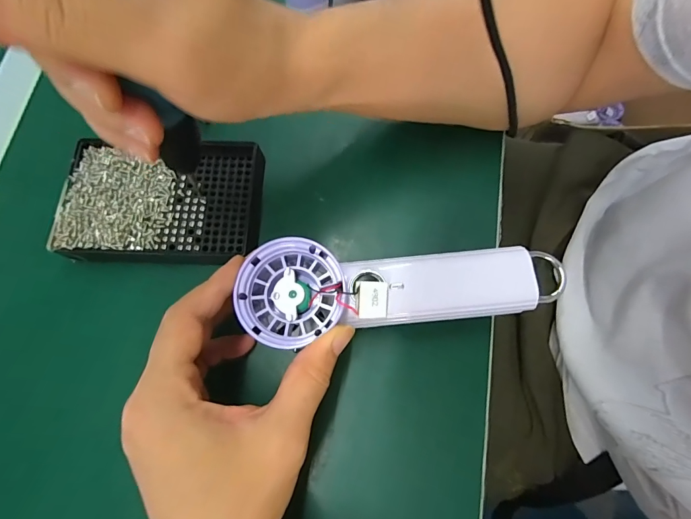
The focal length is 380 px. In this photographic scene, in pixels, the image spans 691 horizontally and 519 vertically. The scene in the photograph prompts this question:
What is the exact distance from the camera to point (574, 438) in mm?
375

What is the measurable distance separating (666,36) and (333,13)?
0.192 metres

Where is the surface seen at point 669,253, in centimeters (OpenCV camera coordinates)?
(22.6, -0.4, 26.3)

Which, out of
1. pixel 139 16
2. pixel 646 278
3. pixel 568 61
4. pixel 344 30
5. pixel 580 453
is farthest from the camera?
pixel 580 453

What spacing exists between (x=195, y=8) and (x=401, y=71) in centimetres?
11.3

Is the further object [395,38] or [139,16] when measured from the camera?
[395,38]

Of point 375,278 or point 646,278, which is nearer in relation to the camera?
point 375,278

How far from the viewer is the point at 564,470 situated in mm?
380

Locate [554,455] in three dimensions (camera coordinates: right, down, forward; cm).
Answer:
(20.9, 19.6, 37.8)

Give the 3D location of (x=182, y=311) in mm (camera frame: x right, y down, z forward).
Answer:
(-81, 26, 189)

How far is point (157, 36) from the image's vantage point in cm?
12.3

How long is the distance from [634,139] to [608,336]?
10.11 inches

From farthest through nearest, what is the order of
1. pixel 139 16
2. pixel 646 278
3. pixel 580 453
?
pixel 580 453, pixel 646 278, pixel 139 16

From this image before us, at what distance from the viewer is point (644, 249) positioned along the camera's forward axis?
0.284 m

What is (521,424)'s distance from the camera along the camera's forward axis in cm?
37.8

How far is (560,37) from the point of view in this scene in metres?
0.234

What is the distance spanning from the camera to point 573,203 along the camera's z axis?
0.417 metres

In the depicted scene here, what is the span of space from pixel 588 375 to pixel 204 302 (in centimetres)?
32.2

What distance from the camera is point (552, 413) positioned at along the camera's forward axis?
1.255 ft

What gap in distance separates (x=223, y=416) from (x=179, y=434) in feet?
0.064

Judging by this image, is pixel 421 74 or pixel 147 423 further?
pixel 421 74

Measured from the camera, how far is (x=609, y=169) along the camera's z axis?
41.7 centimetres
